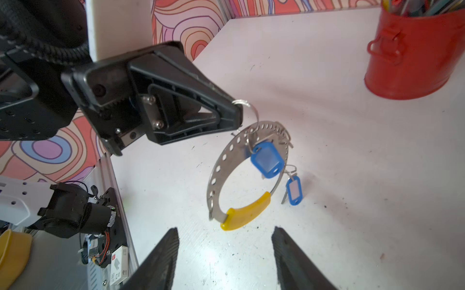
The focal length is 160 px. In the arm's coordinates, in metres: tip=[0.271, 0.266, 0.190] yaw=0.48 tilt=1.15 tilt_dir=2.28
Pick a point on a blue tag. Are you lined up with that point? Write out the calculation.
Blue tag: at (267, 160)
Where the gripper would land, going straight down: (280, 255)
Error right in the image ~ 0.030 m, ignoring height (the point only appears left of the landing spot because of the viewpoint)
Error up in the image ~ 0.050 m
Image right, in the arm's axes = (cos(yaw), sin(yaw)) = (cos(0.48), sin(0.48)) = (0.887, 0.462)
Image up, in the arm's axes = (-sin(yaw), cos(yaw)) = (-0.462, 0.887)
Move = error right * image right + error up * image up = 0.030 * (0.887, 0.462) + 0.050 * (-0.462, 0.887) = (0.004, 0.058) m
Target = tip + move = (0.271, 0.266) + (0.004, 0.058) = (0.275, 0.324) m
Length of the move = sqrt(0.004**2 + 0.058**2) = 0.058 m
Lined up (within 0.02 m)? 0.058 >= 0.02, so no
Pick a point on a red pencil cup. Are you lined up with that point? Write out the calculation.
Red pencil cup: at (415, 49)
Where the gripper would land, going straight down: (280, 255)
Error right in the image ~ 0.209 m
Error up in the image ~ 0.178 m
Image right, in the arm's axes = (cos(yaw), sin(yaw)) = (cos(0.48), sin(0.48)) = (0.887, 0.462)
Image up, in the arm's axes = (-sin(yaw), cos(yaw)) = (-0.462, 0.887)
Move = error right * image right + error up * image up = 0.209 * (0.887, 0.462) + 0.178 * (-0.462, 0.887) = (0.103, 0.254) m
Target = tip + move = (0.271, 0.266) + (0.103, 0.254) = (0.374, 0.520) m
Length of the move = sqrt(0.103**2 + 0.254**2) = 0.274 m
Lined up (within 0.02 m)? 0.274 >= 0.02, so no
